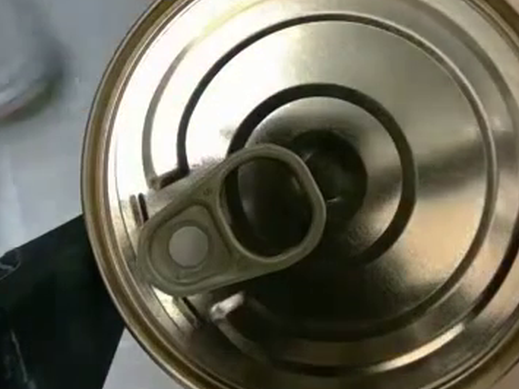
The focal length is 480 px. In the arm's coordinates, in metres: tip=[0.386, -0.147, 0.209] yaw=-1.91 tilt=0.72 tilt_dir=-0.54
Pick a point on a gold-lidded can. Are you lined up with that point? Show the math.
Gold-lidded can: at (332, 165)
Spot straight below the gripper: (335, 217)
Gap right in the picture: about -0.005 m
Gap up in the picture: about 0.007 m
Picture right, in the arm's axes = (cos(yaw), sin(yaw)) = (cos(-1.91), sin(-1.91)) = (-0.333, -0.943)
Picture up, in the arm's axes = (-sin(yaw), cos(yaw)) = (0.943, -0.333)
Move = gap right * picture right + gap up * picture up = -0.005 * (-0.333, -0.943) + 0.007 * (0.943, -0.333) = (0.008, 0.002) m
Goal = tip + move = (0.386, -0.147) + (0.008, 0.002) = (0.394, -0.145) m
Length of the move = sqrt(0.008^2 + 0.002^2) = 0.008 m
Lined up (within 0.02 m)? 0.008 < 0.02, so yes
